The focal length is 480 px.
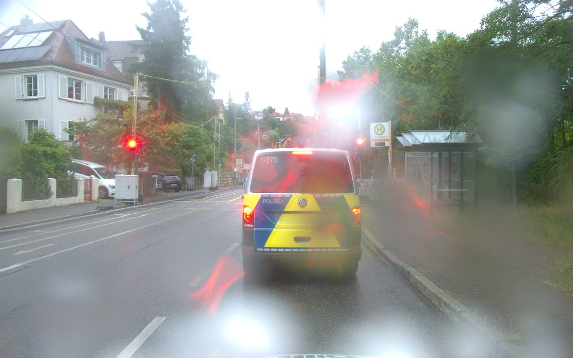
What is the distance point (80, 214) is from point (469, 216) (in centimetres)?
1347

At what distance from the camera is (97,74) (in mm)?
37667

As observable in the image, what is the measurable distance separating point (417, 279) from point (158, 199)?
23.2m

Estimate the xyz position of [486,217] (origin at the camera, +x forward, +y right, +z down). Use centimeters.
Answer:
(1246, 505, 102)

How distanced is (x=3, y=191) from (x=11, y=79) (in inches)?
832

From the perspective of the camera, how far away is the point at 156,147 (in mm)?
28306

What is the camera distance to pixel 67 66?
34.3m

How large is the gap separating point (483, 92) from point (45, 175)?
16.6m

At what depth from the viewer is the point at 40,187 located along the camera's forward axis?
18.8 m

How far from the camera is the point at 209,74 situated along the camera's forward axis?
6293 cm

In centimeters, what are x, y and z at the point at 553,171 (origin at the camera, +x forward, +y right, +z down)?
(1721, 935, -17)

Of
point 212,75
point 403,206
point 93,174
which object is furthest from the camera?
point 212,75

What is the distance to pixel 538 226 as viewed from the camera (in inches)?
445

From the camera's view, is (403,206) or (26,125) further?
(26,125)

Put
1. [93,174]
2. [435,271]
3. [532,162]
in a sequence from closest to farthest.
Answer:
[435,271]
[532,162]
[93,174]

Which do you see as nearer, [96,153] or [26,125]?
[96,153]

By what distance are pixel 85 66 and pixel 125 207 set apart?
19.9 meters

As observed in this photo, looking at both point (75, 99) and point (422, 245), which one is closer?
point (422, 245)

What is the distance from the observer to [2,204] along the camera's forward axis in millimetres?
17040

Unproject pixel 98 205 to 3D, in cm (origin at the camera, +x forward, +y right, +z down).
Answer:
(2114, -847, 125)

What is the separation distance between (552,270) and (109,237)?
31.3 ft

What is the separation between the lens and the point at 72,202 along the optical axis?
69.0 feet

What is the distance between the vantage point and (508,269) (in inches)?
290
